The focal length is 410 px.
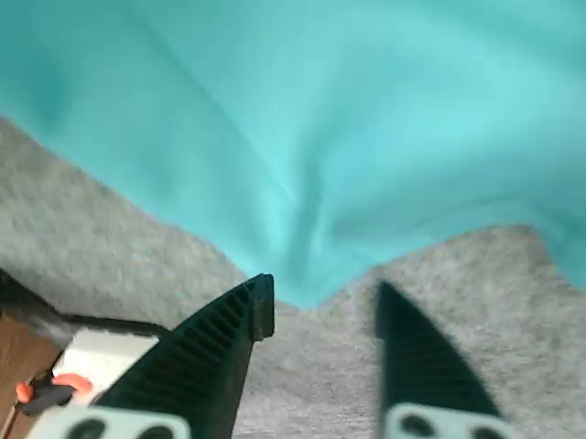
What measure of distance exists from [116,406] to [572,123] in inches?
5.25

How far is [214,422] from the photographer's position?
0.080 metres

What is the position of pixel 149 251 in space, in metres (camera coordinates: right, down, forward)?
(-0.070, 0.014, 0.191)

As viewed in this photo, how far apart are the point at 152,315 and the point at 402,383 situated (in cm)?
17.6

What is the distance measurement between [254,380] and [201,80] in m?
0.188

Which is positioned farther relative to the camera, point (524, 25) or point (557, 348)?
point (557, 348)

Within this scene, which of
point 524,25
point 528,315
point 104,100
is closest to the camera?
point 524,25

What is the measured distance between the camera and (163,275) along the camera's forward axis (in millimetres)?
201

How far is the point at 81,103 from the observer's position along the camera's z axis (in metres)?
0.144

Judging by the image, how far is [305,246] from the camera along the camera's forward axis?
0.556 ft

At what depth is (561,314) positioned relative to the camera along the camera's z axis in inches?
6.72

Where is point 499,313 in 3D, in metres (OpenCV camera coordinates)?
(0.084, 0.040, 0.177)

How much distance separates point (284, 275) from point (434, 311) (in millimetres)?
68

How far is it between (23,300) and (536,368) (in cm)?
27.4

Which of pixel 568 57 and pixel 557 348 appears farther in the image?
pixel 557 348

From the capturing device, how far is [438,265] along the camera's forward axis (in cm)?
16.5

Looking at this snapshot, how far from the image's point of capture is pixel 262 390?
26.1 cm

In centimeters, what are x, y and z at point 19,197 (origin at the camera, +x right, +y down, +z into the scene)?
(-12.4, -1.0, 18.2)

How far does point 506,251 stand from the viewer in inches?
6.07

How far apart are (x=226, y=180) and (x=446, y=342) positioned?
9.6 cm

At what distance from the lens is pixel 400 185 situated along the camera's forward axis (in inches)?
5.59

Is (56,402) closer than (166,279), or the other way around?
(166,279)

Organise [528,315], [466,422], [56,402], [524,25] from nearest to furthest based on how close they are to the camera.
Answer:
[466,422] < [524,25] < [528,315] < [56,402]
